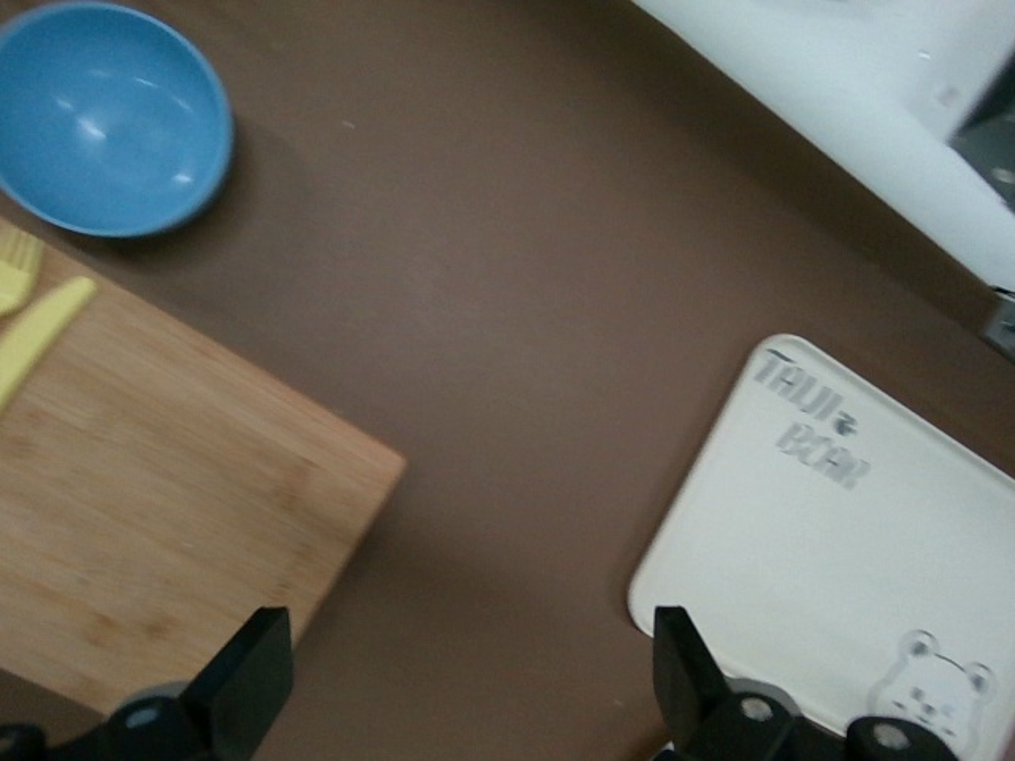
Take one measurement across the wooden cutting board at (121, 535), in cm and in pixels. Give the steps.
Physical span ≈ 23.7 cm
Edges: (37, 680), (229, 352)
Apparent span = √((229 - 37)² + (680 - 352)²) = 380 px
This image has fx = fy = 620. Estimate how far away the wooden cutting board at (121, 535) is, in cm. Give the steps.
Depth = focal length · physical span / apparent span = 620 · 23.7 / 380 = 38.7 cm
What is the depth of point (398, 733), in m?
0.441
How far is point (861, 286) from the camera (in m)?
0.515
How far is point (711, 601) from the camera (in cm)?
48.6
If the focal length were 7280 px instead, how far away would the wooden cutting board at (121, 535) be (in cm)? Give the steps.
Depth = focal length · physical span / apparent span = 7280 · 23.7 / 380 = 454.0 cm
